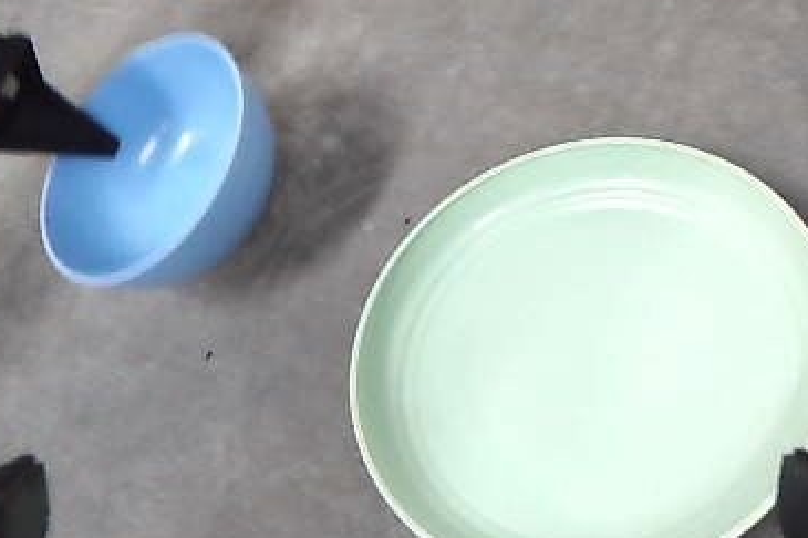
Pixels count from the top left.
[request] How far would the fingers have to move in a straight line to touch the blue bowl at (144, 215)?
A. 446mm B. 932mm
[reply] A. 446mm
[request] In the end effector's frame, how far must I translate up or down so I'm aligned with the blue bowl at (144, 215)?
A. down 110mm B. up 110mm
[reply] A. down 110mm
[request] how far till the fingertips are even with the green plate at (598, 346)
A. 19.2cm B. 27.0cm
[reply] B. 27.0cm
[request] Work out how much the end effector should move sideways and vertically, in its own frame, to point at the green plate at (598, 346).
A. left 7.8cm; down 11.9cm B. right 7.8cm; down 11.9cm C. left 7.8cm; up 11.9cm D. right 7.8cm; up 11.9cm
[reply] B. right 7.8cm; down 11.9cm
